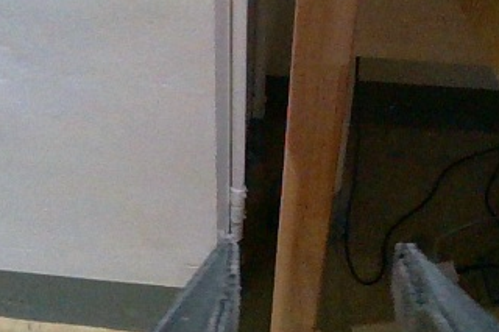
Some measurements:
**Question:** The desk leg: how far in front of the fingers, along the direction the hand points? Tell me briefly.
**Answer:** Close to 29.8 cm.

